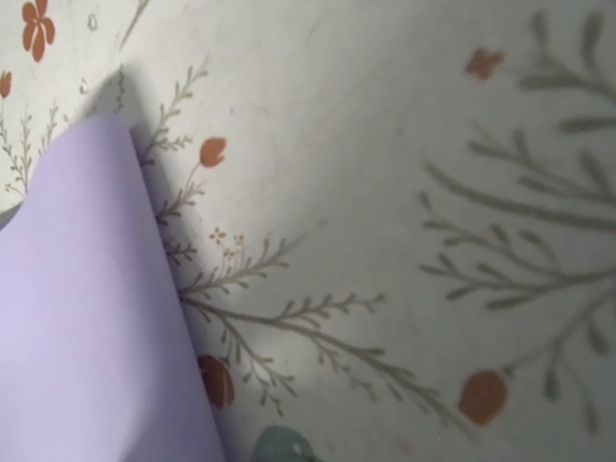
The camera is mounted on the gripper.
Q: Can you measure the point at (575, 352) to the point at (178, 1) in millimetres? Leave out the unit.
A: 90
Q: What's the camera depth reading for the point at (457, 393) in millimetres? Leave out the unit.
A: 78
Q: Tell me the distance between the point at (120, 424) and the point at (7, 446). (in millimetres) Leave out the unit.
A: 65
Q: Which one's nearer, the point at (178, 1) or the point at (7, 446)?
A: point at (178, 1)
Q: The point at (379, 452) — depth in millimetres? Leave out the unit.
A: 85
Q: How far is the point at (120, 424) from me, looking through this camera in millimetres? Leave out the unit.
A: 100
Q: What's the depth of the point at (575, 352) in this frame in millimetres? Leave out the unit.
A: 72
